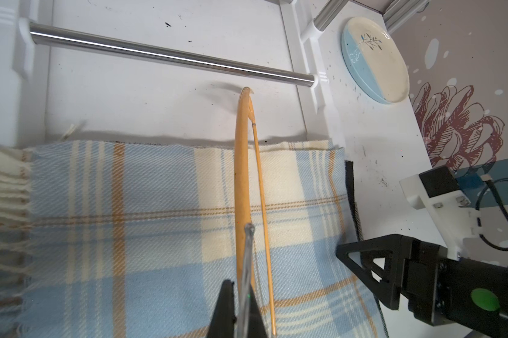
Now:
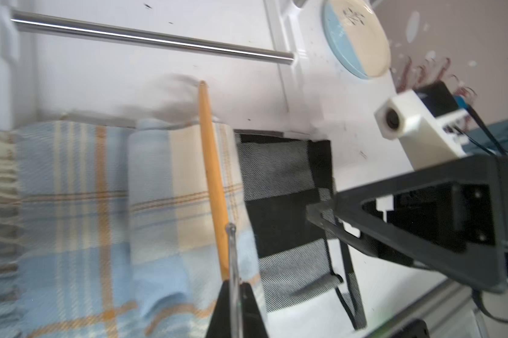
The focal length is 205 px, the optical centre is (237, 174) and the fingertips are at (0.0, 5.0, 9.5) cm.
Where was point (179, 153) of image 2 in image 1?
[201, 169]
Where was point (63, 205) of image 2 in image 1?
[76, 229]
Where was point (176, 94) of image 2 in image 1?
[192, 111]
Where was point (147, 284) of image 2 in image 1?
[165, 320]
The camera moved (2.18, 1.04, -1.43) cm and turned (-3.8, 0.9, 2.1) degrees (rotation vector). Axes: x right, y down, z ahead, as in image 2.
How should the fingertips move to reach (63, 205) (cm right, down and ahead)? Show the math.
In image 1: (76, 229)
Lens distortion: small
Without the rotation = (76, 229) rotated by (3.8, -0.9, -2.1) degrees = (75, 221)
Shift in y = 221 - 205 = 16 px
Pixels from centre = 221 - 174 = 47 px
Depth = (focal length · move down - pixels from centre · move ahead) / shift = (205 · 1.04 - 47 · (-1.43)) / 16 = (213.2 - (-67.21)) / 16 = 280.41 / 16 = 17.5 cm
Right of the camera ≈ -15.0 cm
Down from the camera ≈ 2.5 cm
From the fingertips = (right, down, depth) - fingertips = (-15.0, 2.5, 17.5) - (0.0, 5.0, 9.5) = (-15.0, -2.5, 8.0) cm
Between the fingers? no
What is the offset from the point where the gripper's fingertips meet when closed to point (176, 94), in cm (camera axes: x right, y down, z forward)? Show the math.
In image 1: (192, 111)
Lens distortion: small
Without the rotation = (192, 111) rotated by (3.8, -0.9, -2.1) degrees = (185, 97)
Shift in x = 185 - 176 = 9 px, too small to triangulate
Depth ≈ 27.7 cm
Right of the camera ≈ -8.3 cm
Down from the camera ≈ -10.1 cm
From the fingertips = (right, down, depth) - fingertips = (-8.3, -10.1, 27.7) - (0.0, 5.0, 9.5) = (-8.3, -15.1, 18.2) cm
Between the fingers? no
